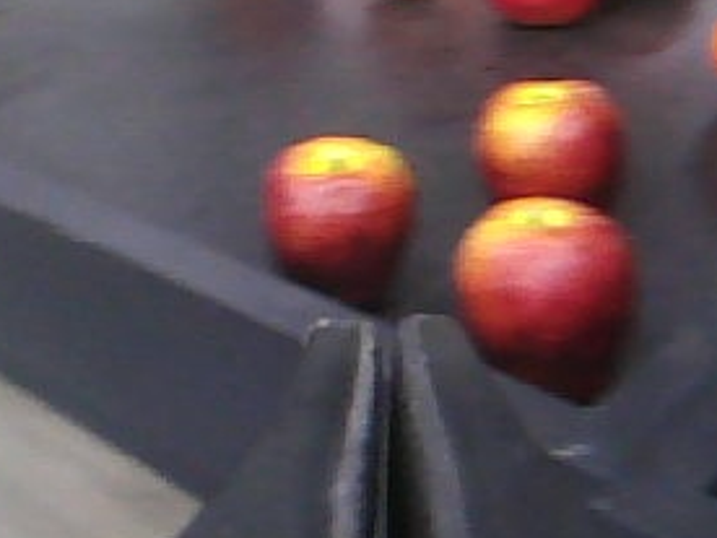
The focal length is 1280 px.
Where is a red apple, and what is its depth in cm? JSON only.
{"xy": [339, 193], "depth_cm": 57.9}
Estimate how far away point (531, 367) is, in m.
0.506
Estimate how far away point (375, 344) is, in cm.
11.6
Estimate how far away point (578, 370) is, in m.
0.509
